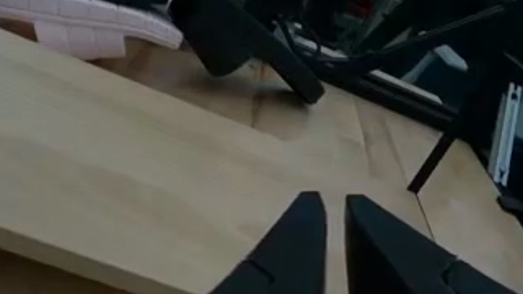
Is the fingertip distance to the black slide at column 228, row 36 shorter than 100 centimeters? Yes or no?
yes
